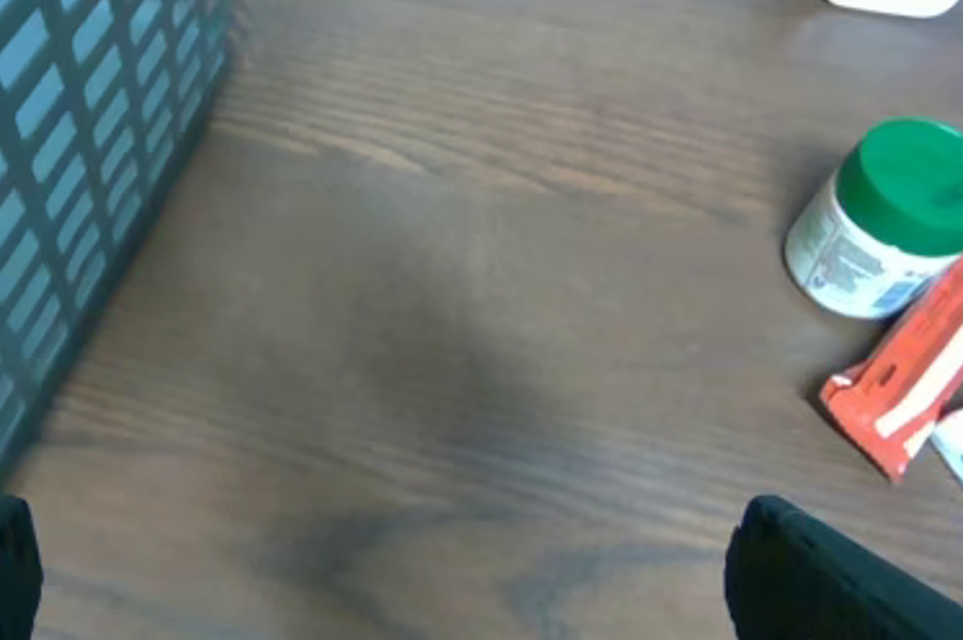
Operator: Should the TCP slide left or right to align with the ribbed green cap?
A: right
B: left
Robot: A
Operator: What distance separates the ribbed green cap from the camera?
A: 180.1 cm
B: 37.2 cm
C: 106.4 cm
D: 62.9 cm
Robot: B
